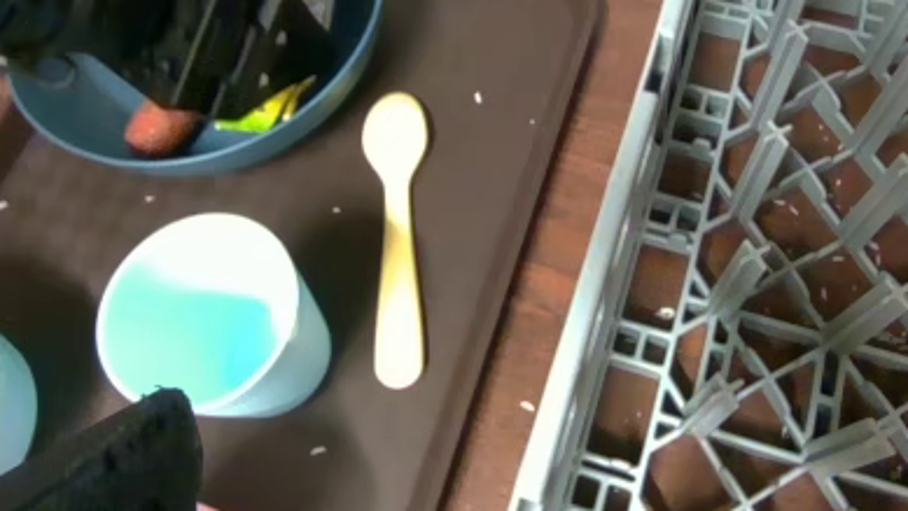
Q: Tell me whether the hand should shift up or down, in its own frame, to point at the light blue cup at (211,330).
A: Down
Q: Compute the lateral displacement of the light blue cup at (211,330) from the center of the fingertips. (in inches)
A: Left by 5.7 inches
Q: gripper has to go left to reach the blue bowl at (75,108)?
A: Yes
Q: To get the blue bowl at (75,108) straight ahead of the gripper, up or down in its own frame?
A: Down
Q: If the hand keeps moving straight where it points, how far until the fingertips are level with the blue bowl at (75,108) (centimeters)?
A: About 30.8 centimeters
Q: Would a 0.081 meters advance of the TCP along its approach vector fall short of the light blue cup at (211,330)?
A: Yes
